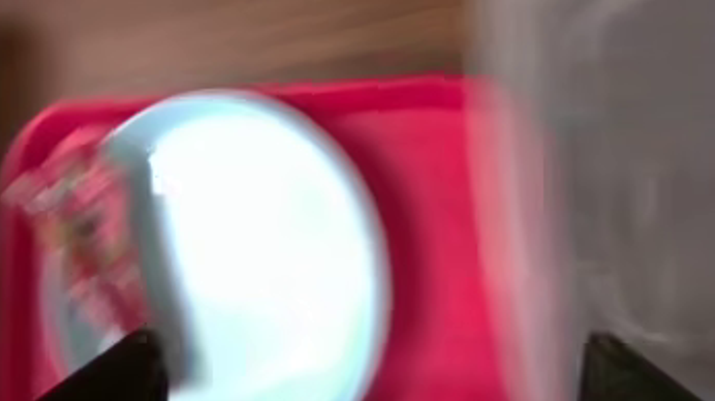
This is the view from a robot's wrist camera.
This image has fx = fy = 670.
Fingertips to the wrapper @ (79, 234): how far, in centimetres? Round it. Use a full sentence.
From the fingertips, the distance to the wrapper @ (79, 234) comes to 29 centimetres.
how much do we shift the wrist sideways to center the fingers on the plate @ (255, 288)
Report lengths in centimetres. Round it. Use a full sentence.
Measured sideways from the fingers, the position of the plate @ (255, 288) is 6 centimetres to the left.
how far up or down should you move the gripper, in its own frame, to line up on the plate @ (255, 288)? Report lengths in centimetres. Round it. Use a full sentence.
The TCP, moving up or down in gripper coordinates to center on the plate @ (255, 288), needs to go 14 centimetres down.
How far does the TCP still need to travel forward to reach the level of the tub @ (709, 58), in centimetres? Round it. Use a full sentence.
The along-axis distance from the fingertips to the tub @ (709, 58) works out to 19 centimetres.
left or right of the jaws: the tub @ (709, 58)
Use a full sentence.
Aligning the TCP with the tub @ (709, 58) requires a shift to the right.
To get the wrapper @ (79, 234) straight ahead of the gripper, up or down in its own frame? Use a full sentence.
In the gripper's frame, the vertical direction toward the wrapper @ (79, 234) is down.
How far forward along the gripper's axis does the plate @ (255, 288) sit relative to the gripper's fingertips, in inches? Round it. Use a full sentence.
Along the gripper's pointing direction, the plate @ (255, 288) lies ahead of the fingertips by 7 inches.
